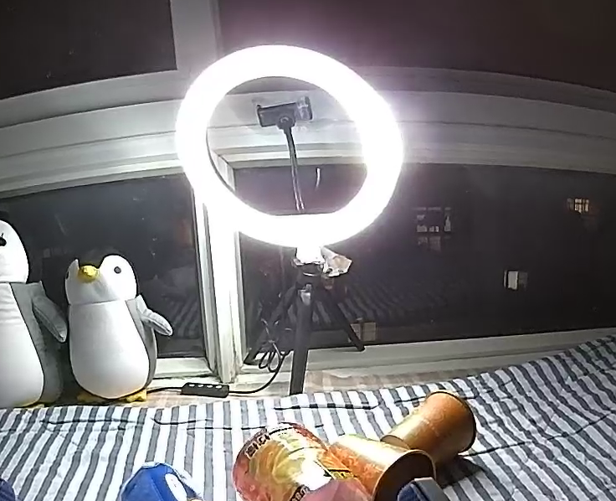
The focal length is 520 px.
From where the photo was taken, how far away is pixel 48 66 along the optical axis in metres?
0.69

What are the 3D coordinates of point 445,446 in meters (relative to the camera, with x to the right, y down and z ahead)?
(0.142, 0.185, 0.472)

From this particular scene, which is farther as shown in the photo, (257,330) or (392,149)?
(257,330)

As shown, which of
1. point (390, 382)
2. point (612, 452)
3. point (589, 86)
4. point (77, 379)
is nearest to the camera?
point (612, 452)

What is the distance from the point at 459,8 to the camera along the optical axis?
771 mm

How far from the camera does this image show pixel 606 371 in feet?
2.10

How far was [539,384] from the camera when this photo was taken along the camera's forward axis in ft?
2.14

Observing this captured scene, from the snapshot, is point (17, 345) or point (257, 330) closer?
point (17, 345)

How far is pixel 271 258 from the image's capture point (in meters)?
0.79

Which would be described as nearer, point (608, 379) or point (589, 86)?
point (608, 379)

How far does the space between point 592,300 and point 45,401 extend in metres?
0.98

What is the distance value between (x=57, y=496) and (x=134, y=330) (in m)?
0.29

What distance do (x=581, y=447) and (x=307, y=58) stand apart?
0.52m

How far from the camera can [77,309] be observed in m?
0.67

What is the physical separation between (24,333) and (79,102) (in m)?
0.34

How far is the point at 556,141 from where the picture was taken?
784 mm

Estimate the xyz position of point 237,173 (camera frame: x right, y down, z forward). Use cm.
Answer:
(-10.1, -11.5, 75.8)

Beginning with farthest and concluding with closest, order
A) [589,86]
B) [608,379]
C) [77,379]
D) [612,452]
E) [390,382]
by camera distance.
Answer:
[589,86], [390,382], [77,379], [608,379], [612,452]

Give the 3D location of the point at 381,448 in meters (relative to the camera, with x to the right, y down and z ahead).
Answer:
(0.068, 0.168, 0.424)

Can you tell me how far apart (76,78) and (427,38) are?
0.54 metres

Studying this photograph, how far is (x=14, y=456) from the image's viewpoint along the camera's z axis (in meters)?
0.50

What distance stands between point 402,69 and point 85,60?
0.48 metres

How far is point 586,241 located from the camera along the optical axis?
34.58 inches
